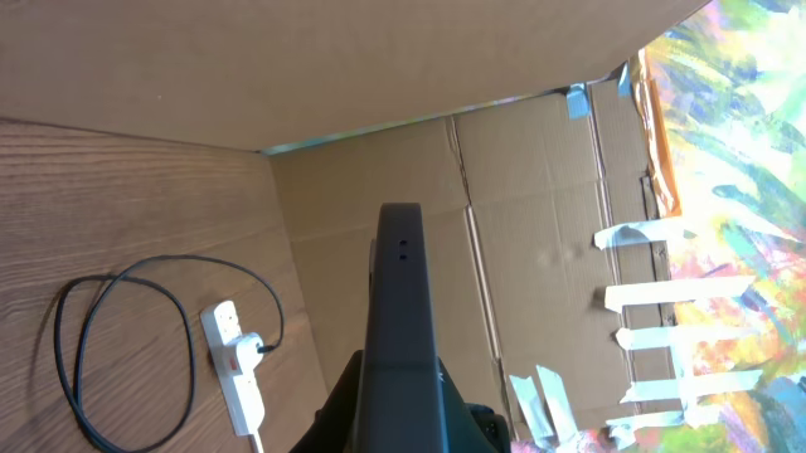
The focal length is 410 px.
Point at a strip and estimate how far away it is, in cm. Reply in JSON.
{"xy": [718, 287], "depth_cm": 92.2}
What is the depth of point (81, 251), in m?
0.429
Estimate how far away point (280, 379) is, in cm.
80.2
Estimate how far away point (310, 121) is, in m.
0.708
